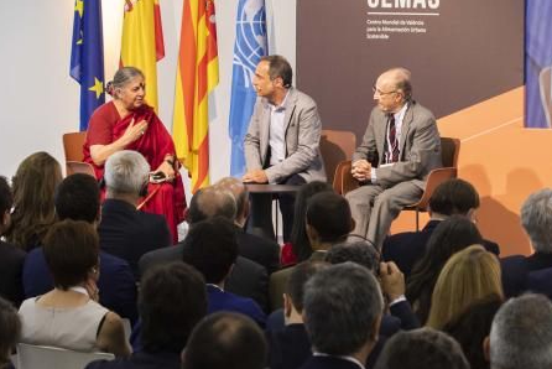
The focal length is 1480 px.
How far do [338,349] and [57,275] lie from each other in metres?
1.45

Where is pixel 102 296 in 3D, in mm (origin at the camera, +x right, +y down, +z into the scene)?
(-631, 408, 5416)

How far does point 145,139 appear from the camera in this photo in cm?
883

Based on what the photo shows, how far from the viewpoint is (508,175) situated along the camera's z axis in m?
9.29

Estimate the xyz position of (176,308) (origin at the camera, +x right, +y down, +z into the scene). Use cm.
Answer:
(-24, 30, 359)

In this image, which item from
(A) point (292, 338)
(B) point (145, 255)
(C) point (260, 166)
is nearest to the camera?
(A) point (292, 338)

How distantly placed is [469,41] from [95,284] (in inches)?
186

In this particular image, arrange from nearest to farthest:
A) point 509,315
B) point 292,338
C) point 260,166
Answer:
point 509,315, point 292,338, point 260,166

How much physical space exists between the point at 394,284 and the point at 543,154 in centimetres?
464

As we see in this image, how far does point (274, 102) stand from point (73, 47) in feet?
5.21

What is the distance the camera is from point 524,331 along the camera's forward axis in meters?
3.12

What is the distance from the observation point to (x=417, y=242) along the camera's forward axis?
6.29 meters

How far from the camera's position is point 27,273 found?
5357 millimetres

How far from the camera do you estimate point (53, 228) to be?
463 cm

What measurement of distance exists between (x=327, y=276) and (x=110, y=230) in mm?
2840

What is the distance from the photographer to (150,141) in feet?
29.0

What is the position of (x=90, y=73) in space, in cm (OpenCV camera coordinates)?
(-121, -72, 977)

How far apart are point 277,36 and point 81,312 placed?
5.45 m

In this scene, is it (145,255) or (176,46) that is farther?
(176,46)

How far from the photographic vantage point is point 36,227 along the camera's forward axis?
6208mm

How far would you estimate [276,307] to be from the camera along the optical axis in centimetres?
550

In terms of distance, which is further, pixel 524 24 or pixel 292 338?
pixel 524 24

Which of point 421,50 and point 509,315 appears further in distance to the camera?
point 421,50
